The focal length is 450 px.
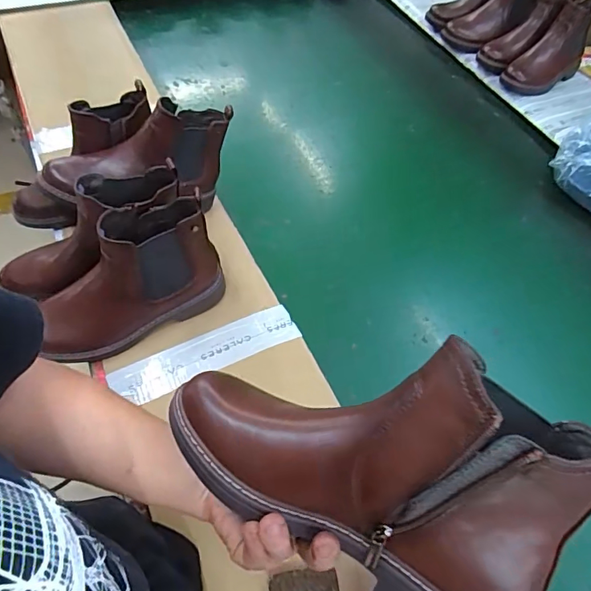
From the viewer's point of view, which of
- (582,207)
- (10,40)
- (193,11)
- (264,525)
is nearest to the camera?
(264,525)

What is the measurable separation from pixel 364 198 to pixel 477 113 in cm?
35.0

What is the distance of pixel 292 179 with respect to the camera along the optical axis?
2.796 ft

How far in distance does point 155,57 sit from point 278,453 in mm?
1077

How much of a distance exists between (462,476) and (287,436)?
0.11 meters

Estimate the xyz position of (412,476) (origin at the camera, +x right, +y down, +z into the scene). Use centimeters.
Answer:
(6.7, 10.4, 25.7)

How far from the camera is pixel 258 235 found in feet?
2.42

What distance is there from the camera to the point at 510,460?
23.7cm

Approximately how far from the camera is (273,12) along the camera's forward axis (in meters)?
1.18

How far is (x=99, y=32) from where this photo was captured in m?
1.05

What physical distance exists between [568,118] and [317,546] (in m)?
1.03

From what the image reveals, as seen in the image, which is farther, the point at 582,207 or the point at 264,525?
the point at 582,207

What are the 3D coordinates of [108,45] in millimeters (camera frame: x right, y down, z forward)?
(-430, -574, 1038)

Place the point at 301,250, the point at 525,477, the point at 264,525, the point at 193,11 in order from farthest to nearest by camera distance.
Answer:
the point at 193,11 → the point at 301,250 → the point at 264,525 → the point at 525,477

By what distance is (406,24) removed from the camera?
45.48 inches

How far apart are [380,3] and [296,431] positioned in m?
1.32

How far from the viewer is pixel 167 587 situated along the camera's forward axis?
382 millimetres

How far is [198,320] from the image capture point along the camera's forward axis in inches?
25.00

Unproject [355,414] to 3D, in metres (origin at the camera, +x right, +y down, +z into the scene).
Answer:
(0.039, 0.078, 0.296)

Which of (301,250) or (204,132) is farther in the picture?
(301,250)

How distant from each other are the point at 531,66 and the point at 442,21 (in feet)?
0.82

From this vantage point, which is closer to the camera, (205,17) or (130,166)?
(130,166)

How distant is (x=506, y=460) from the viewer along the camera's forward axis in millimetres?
238
